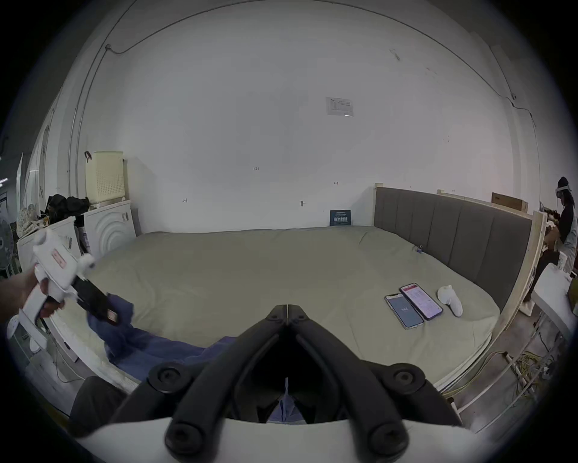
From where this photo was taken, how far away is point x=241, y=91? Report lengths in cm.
102.7
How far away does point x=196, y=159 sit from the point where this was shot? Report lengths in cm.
117.3
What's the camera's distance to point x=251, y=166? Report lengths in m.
1.216
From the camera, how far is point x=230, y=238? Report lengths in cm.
109.0
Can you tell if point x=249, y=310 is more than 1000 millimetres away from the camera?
No
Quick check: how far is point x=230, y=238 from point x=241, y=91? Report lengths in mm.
1162
